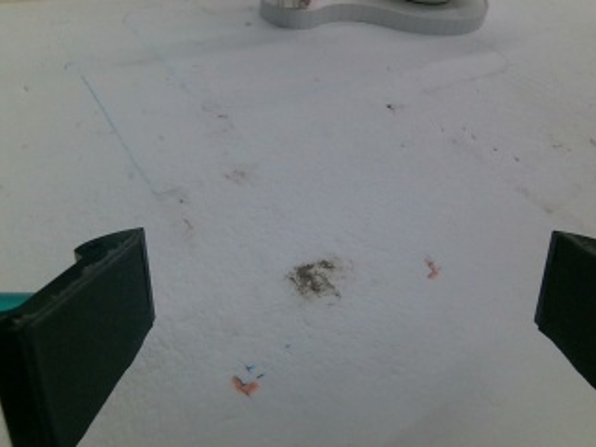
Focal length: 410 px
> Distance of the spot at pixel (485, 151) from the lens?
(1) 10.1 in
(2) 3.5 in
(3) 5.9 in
(1)
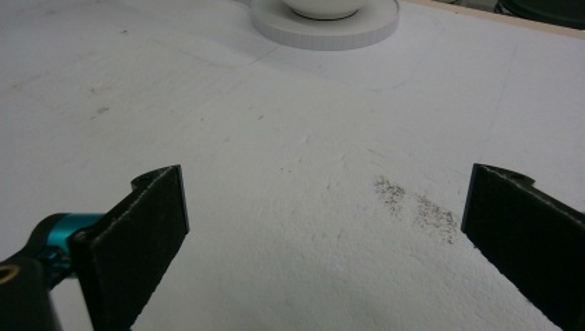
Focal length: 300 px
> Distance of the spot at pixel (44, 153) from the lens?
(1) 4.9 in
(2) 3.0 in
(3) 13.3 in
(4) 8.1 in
(4)
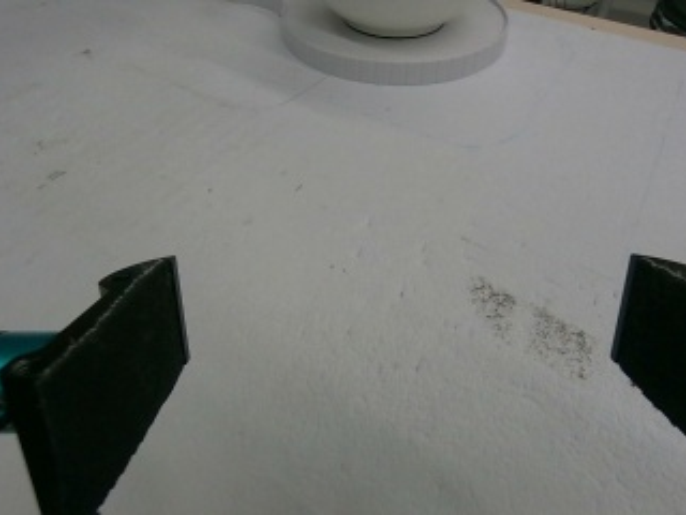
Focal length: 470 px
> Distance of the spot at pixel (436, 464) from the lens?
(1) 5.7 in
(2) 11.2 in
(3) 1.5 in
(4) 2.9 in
(1)
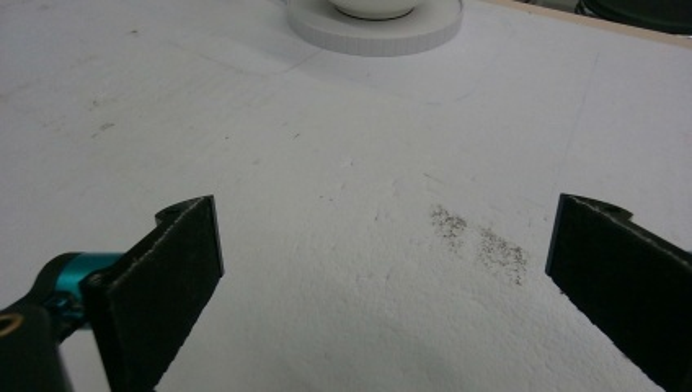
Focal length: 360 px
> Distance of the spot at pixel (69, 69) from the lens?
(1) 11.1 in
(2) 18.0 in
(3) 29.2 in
(1)
